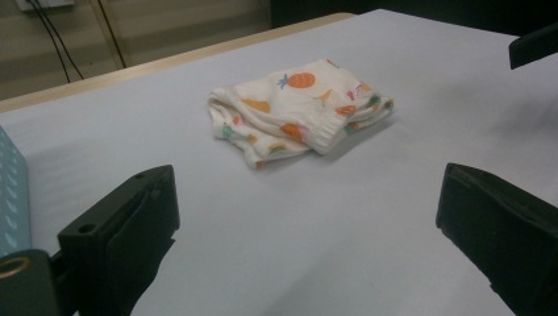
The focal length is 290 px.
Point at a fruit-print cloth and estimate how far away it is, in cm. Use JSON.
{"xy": [286, 115], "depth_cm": 25.2}
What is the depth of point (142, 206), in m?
0.074
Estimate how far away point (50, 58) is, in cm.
110.9
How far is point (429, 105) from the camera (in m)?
0.297
